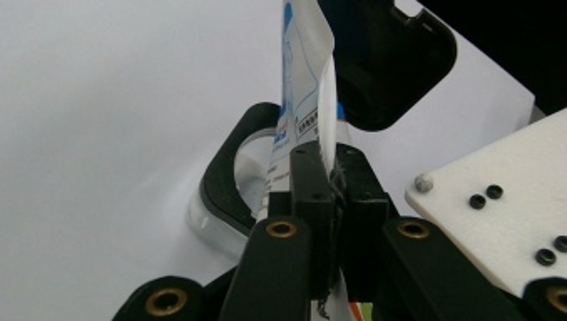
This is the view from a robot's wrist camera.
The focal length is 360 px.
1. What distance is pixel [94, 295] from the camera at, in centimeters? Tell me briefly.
Along the camera's viewing axis, pixel [94, 295] is 21.5 centimeters out.
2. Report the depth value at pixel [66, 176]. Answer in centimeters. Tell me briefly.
In this image, the depth of pixel [66, 176] is roughly 23.4 centimeters.
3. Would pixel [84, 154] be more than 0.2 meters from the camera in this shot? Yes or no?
Yes.
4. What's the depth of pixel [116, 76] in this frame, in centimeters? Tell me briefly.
Pixel [116, 76] sits 27.3 centimeters from the camera.
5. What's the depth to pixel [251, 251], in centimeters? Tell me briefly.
The distance between the lens and pixel [251, 251] is 6.8 centimeters.
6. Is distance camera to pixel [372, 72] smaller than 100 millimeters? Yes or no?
No.
